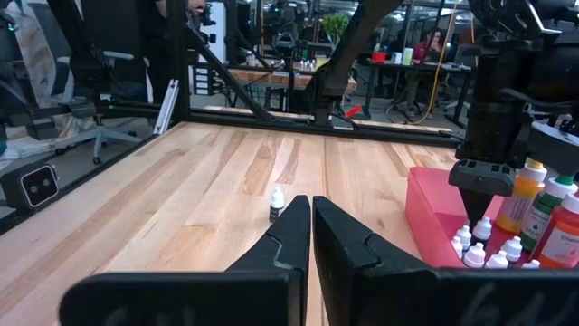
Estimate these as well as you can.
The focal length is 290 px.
farther of the surface at (x=230, y=123) and the surface at (x=510, y=244) = surface at (x=230, y=123)
measured depth of the surface at (x=36, y=290) (cm) = 27
the surface at (x=393, y=168) distance from viewpoint (cm) = 59
measured depth of the surface at (x=77, y=162) (cm) = 222
